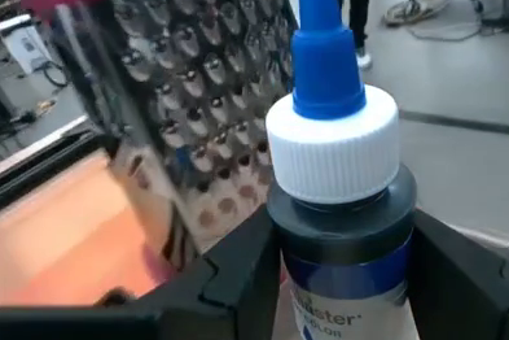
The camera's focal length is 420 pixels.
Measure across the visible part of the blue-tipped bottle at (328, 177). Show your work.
True span ≈ 2.9 cm
Opposite edges: (276, 178), (412, 176)
Span in the image = √((412 - 276)² + (178 - 176)²) = 136 px
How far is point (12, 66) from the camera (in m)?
4.147
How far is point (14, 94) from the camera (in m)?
3.902
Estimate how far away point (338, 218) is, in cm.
8.2
